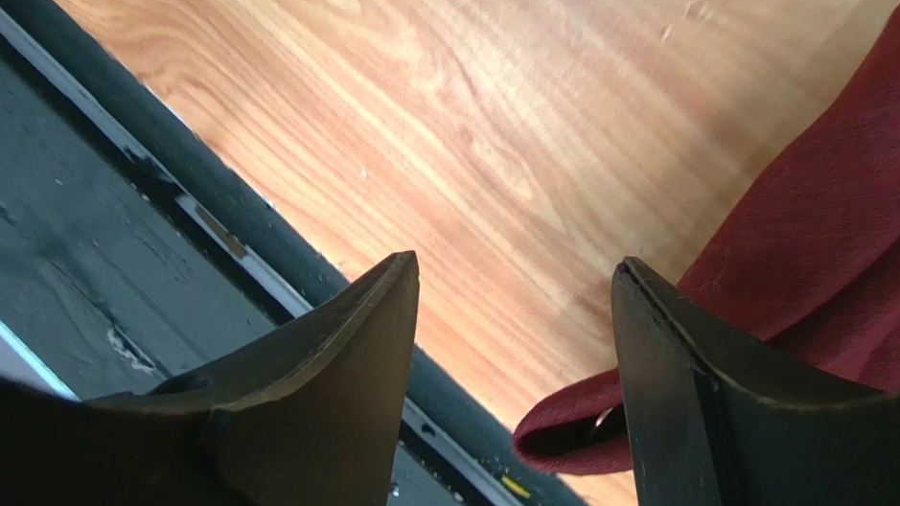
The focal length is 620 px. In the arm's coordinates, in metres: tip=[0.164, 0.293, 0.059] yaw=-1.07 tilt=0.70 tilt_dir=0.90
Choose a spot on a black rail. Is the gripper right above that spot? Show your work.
Black rail: pixel (80, 243)
Where the gripper would land: (560, 219)
Gap right in the picture ≈ -0.214 m
Gap up in the picture ≈ -0.029 m
Picture right, in the arm's axes = (cos(yaw), sin(yaw)) = (cos(-1.07), sin(-1.07)) = (0.480, -0.877)
Picture up, in the arm's axes = (-sin(yaw), cos(yaw)) = (0.877, 0.480)
Move = gap right × picture right + gap up × picture up = -0.214 × (0.480, -0.877) + (-0.029) × (0.877, 0.480) = (-0.128, 0.174) m
Goal = tip + move = (0.164, 0.293) + (-0.128, 0.174) = (0.036, 0.467) m
Length of the move = √((-0.128)² + 0.174²) = 0.216 m
Lined up (within 0.02 m)? 0.216 ≥ 0.02, so no
